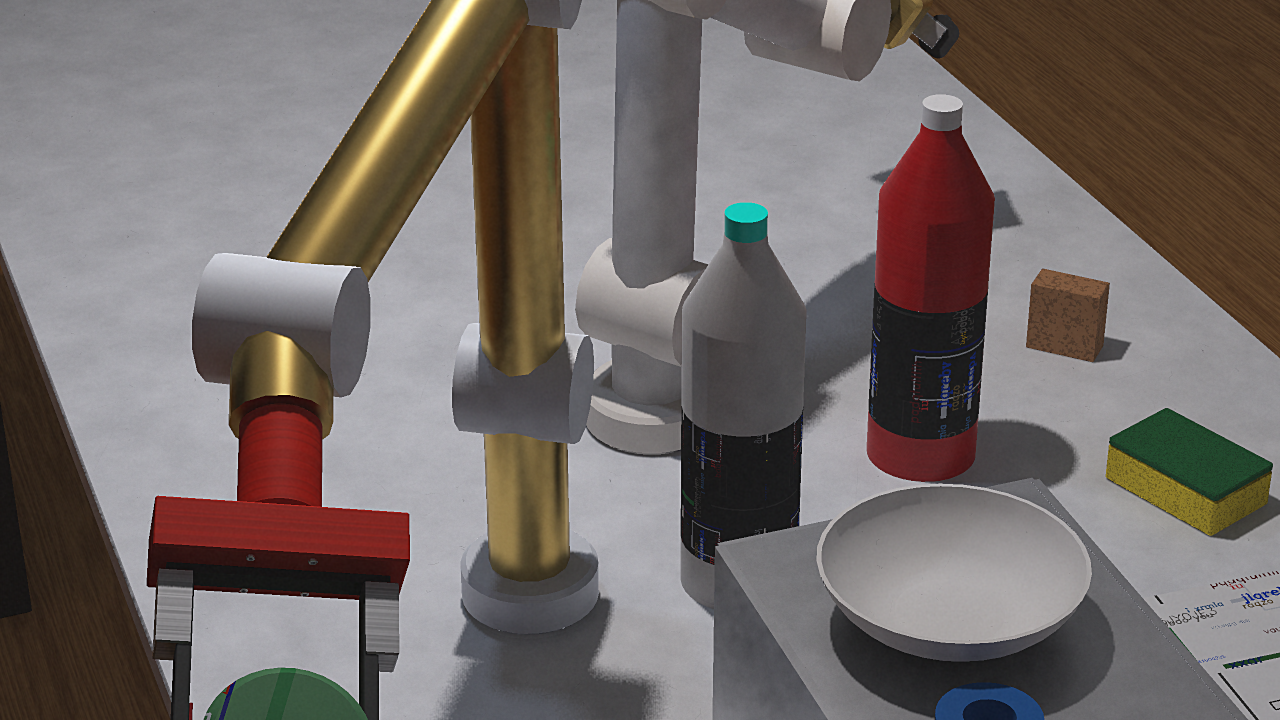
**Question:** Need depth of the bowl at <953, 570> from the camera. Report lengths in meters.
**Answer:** 1.71

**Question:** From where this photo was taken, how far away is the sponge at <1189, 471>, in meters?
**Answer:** 2.03

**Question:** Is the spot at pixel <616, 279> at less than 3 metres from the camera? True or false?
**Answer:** true

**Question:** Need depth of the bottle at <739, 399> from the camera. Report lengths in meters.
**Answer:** 1.85

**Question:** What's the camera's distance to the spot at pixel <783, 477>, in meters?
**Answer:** 1.89

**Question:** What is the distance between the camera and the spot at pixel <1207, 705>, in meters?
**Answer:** 1.60

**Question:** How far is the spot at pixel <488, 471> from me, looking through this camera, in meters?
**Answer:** 1.89

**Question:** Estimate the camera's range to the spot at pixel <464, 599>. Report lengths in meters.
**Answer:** 1.94

